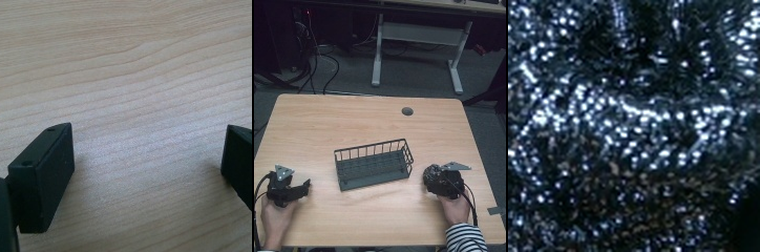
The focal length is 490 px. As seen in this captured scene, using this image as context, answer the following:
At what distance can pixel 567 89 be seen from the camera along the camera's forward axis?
0.194 feet

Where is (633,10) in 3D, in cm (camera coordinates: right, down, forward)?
(0.0, -1.7, 7.4)

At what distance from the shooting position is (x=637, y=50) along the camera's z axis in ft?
0.244

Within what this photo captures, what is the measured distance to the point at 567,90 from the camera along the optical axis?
0.059 meters

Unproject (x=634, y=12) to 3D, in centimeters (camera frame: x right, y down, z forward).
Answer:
(0.0, -1.7, 7.4)

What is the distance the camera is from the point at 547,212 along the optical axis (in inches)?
2.49

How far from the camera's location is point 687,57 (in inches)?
2.90

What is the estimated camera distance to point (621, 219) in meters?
0.064

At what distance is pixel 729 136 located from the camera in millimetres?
61

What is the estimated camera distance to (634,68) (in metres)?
0.074

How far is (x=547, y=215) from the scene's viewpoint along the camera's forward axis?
0.063 meters

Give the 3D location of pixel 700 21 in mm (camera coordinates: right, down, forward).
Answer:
(9, -15, 74)
